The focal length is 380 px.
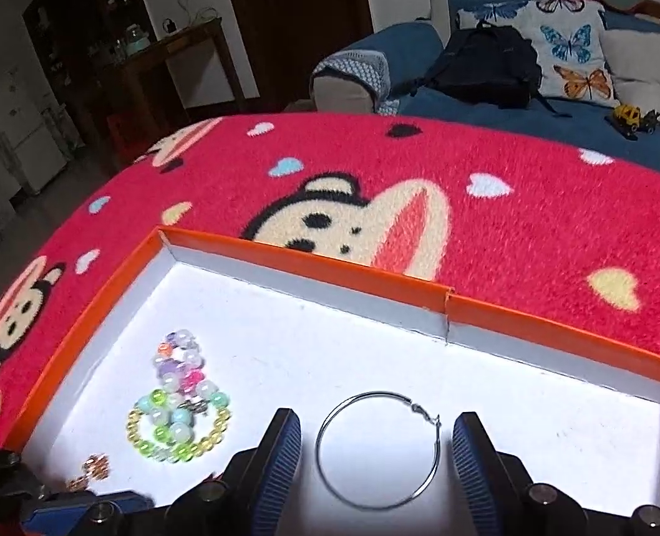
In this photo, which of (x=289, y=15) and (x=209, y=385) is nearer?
(x=209, y=385)

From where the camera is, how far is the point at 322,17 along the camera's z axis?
5.740ft

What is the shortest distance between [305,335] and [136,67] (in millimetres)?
2014

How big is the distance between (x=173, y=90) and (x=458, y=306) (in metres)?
2.765

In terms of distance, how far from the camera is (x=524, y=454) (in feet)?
0.348

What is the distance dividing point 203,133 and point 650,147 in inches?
41.20

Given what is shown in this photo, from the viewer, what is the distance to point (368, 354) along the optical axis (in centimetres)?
14.8

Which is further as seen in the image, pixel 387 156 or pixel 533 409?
pixel 387 156

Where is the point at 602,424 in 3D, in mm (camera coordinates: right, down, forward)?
(97, 54, 104)

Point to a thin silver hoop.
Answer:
(379,451)

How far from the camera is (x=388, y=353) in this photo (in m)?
0.146

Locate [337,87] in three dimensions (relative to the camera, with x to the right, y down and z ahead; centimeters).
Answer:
(0.8, -50.2, 98.4)

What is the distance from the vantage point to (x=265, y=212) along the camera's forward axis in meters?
0.243

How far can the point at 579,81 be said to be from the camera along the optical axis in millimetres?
926

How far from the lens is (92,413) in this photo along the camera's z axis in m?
0.157

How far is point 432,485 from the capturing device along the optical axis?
10.7 cm

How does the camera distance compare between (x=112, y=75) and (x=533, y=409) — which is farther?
(x=112, y=75)

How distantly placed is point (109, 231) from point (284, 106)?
2.072 meters
